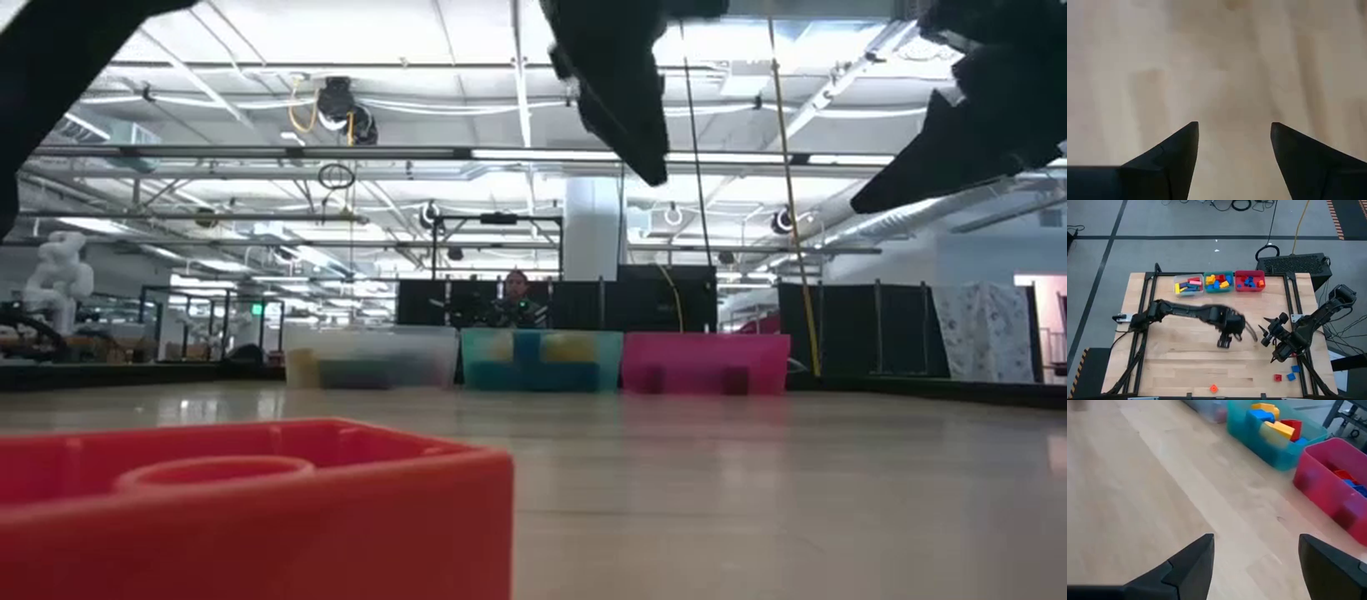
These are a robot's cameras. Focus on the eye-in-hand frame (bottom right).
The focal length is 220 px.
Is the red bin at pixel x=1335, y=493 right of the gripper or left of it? right
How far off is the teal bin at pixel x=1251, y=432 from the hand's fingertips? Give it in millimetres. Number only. 341
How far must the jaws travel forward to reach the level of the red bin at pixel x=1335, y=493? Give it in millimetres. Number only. 216
